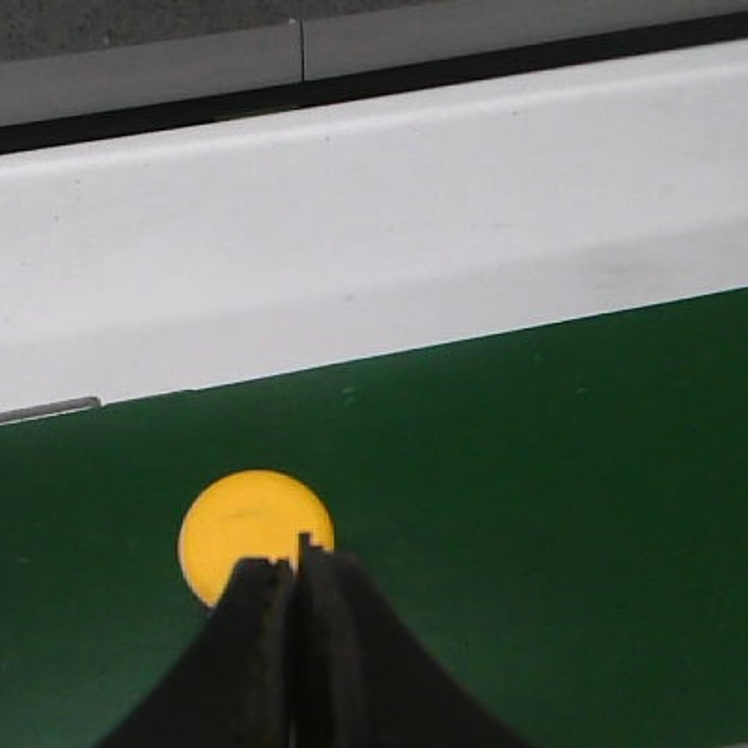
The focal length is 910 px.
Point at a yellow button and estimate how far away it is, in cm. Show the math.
Pixel: (254, 513)
Edge pixels: (180, 559), (315, 495)
Size in pixels = sqrt((315 - 180)^2 + (559 - 495)^2) = 149 px
Actual size: about 4.6 cm
Distance from the camera = focal length * actual size / size in pixels = 910 * 4.6 / 149 = 28.1 cm
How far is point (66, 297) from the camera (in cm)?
42.4
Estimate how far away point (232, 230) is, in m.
0.438
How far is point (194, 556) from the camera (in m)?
0.280
